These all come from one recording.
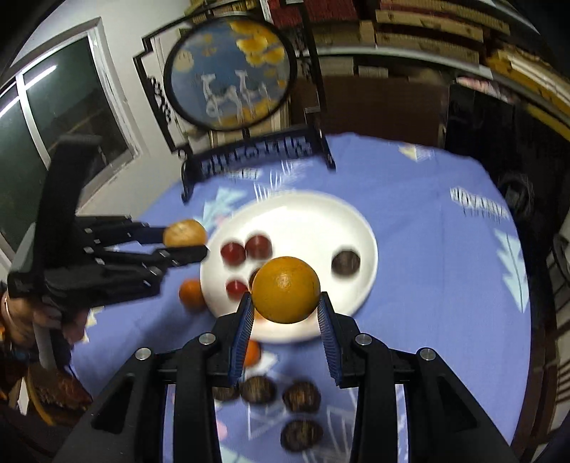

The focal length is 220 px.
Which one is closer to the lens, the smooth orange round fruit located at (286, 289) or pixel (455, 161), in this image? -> The smooth orange round fruit located at (286, 289) is nearer the lens.
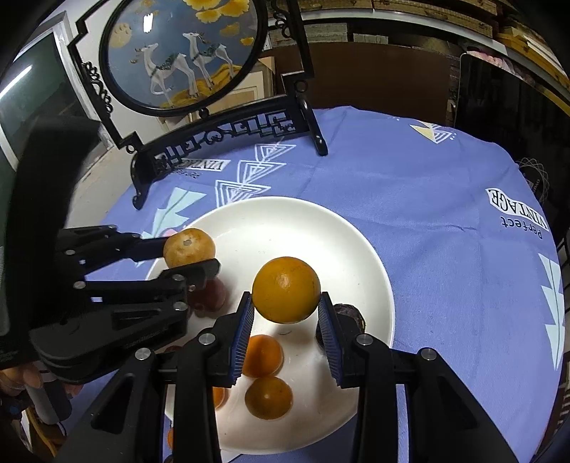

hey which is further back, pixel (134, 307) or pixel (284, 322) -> That would be pixel (284, 322).
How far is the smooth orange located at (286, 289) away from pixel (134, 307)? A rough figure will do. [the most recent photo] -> Approximately 0.07 m.
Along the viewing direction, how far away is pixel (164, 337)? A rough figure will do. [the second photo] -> Roughly 0.09 m from the viewpoint.
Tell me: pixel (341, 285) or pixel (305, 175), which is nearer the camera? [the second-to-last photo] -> Looks like pixel (341, 285).
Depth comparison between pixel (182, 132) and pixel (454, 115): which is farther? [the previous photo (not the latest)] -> Pixel (182, 132) is further.
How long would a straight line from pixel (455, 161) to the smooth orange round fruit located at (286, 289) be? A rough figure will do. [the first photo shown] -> The distance is about 0.62 m.
